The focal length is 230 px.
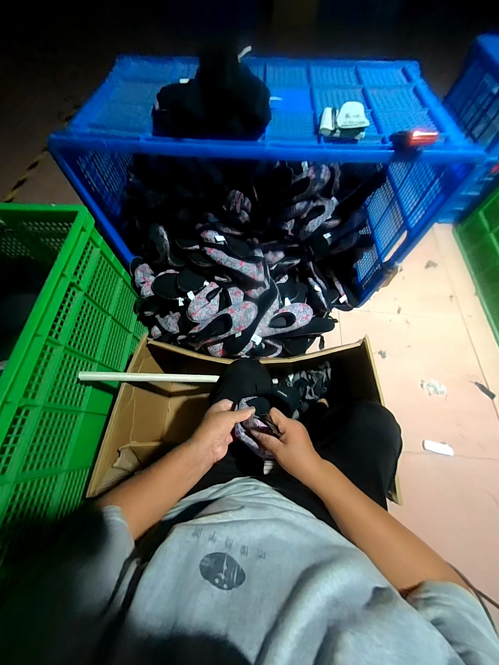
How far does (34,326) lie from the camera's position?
1.543 feet

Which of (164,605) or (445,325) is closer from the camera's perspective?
(164,605)

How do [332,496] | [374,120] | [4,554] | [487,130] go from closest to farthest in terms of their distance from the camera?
[332,496]
[4,554]
[374,120]
[487,130]

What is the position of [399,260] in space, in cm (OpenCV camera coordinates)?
(54.2, -26.0, 81.4)

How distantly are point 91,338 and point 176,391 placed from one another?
0.384 m

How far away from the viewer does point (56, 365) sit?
1.766 feet

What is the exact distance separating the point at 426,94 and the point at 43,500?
1482mm

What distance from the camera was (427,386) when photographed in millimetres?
934

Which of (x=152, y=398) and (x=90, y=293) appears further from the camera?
(x=152, y=398)

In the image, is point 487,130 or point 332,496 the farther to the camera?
point 487,130

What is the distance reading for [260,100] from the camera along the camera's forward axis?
1.671 ft

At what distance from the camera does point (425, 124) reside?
0.620 meters

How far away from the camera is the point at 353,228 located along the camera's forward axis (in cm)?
97.5

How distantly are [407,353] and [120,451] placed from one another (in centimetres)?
118.7

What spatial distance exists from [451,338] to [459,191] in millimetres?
821

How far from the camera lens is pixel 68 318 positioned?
0.572 metres

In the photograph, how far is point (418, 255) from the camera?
1300 mm

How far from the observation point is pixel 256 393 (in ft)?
1.639

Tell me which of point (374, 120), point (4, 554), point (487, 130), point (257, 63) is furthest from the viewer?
point (487, 130)

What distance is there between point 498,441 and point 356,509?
0.990 m

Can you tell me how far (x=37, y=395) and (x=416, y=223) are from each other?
3.729 feet

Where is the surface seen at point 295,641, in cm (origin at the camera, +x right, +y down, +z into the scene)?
(3.4, 22.7, 16.6)

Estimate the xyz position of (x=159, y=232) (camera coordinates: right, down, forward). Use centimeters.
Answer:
(-30.1, -33.5, 75.5)
